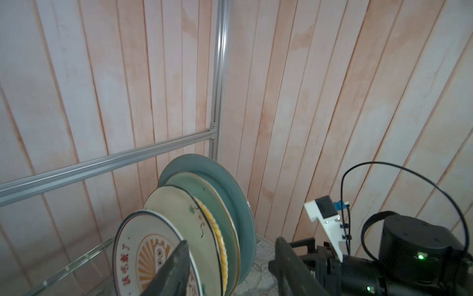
Operator: Approach-axis distance from fingertips to the orange-sunburst white plate @ <148, 237>, please. A rough figure will do.
Robot: Approx. 10 centimetres.
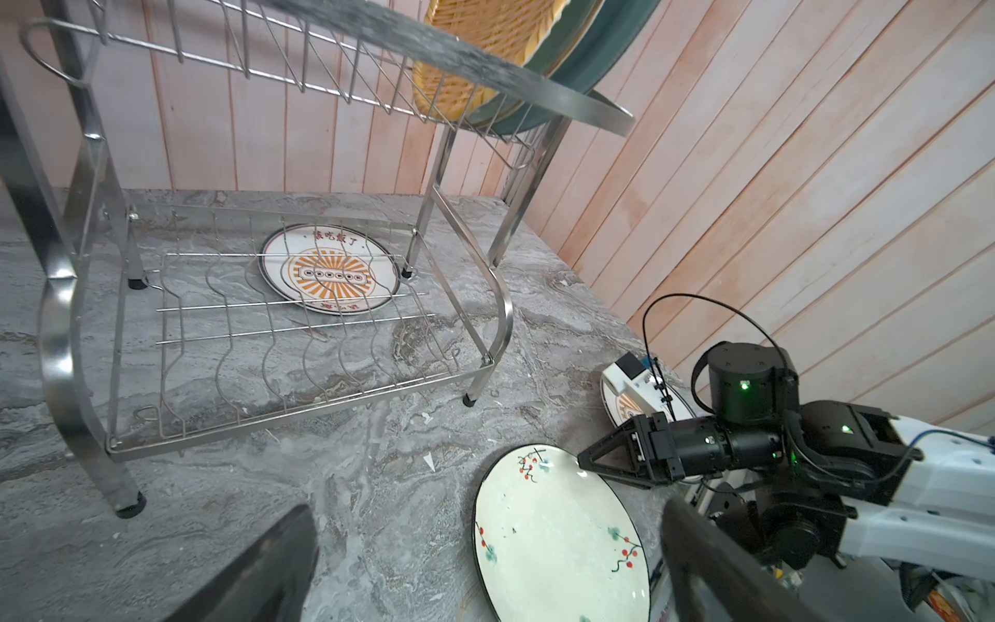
Operator: Approach-axis distance from fingertips to the yellow woven plate @ <506, 27>, please. A rough figure will do.
Robot: Approx. 24 centimetres.
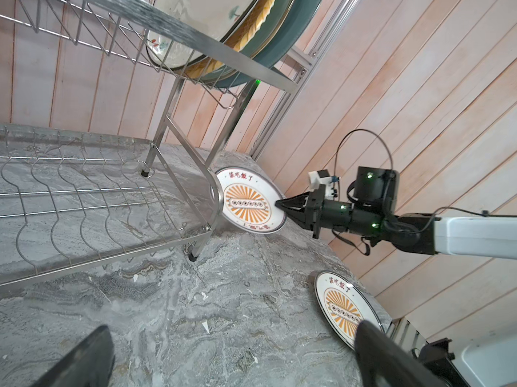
Operator: Approach-axis distance from fingertips to the grey-blue plate @ <302, 7>, please. A rough figure will do.
Robot: Approx. 24 centimetres.
